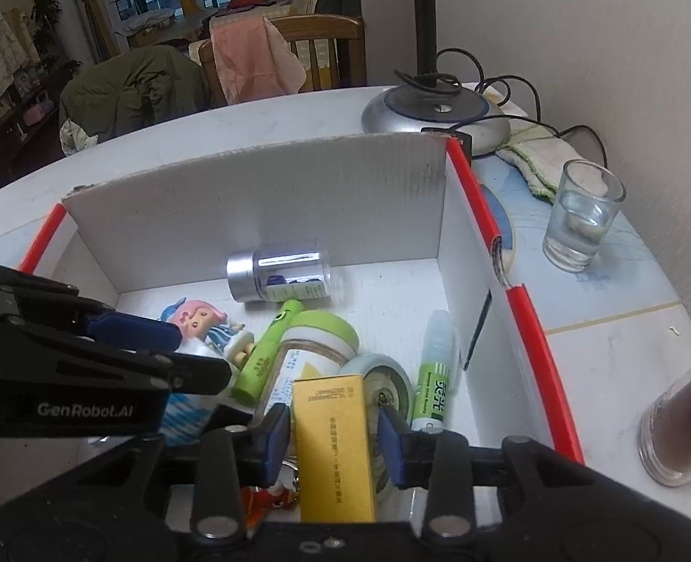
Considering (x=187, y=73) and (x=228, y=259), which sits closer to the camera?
(x=228, y=259)

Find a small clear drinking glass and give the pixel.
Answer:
[582, 215]

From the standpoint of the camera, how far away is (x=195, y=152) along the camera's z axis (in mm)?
458

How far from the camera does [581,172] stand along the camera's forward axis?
0.828ft

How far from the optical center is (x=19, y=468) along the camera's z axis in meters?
0.151

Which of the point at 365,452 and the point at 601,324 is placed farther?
the point at 601,324

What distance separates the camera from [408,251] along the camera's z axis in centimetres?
29.4

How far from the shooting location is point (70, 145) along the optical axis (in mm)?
1061

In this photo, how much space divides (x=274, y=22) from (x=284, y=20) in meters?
0.030

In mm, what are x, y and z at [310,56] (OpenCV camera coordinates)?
(-94, -637, 987)

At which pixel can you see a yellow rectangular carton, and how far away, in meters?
[333,447], 0.133 meters

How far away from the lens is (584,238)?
0.263 meters

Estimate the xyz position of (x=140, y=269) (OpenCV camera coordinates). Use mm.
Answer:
(-164, -12, 289)

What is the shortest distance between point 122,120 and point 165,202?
114.3 cm

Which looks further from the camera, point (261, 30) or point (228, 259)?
point (261, 30)

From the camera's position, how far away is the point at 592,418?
0.680ft

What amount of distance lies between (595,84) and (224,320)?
515 mm

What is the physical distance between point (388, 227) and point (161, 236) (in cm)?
16.5

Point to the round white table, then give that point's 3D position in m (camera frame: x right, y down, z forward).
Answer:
(265,119), at (-0.106, -0.220, 0.496)

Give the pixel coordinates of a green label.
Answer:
(436, 368)

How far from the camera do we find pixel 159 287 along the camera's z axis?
0.306 meters
